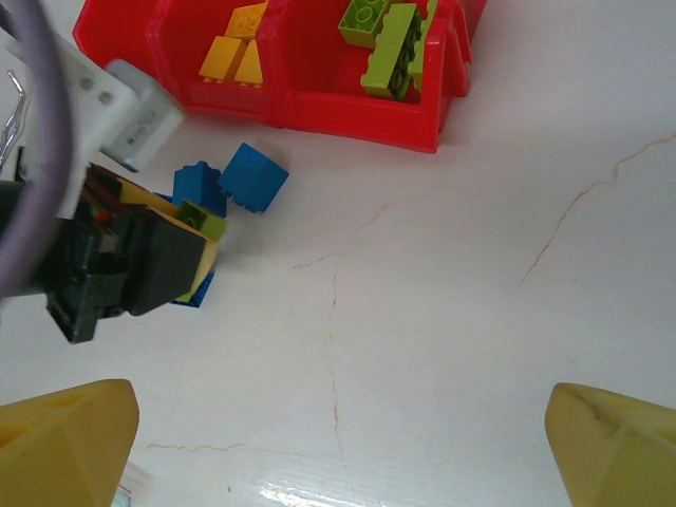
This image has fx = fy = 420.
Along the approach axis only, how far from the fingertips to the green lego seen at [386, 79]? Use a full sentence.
Moving straight along its axis, the tool tip reaches the level of the green lego seen at [386, 79] after 0.231 metres.

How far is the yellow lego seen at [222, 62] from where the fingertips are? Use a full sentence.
From the end effector fingertips to the yellow lego seen at [222, 62] it is 0.338 metres.

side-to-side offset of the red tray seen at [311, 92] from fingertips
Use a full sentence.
Measured left/right from the fingertips, the red tray seen at [311, 92] sits 0.021 metres left.

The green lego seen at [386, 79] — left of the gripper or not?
No

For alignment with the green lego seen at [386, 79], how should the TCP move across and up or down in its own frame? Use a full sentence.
Aligning the claw with the green lego seen at [386, 79] in the tool frame takes 0.030 metres right and 0.052 metres up.

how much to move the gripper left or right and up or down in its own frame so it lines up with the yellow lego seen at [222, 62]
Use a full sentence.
The in-plane displacement from the gripper axis to the yellow lego seen at [222, 62] amounts to 0.101 metres left and 0.059 metres up.

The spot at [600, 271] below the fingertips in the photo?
No.

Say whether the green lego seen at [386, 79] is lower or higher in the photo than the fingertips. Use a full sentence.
In the photo, the green lego seen at [386, 79] appears higher than the fingertips.

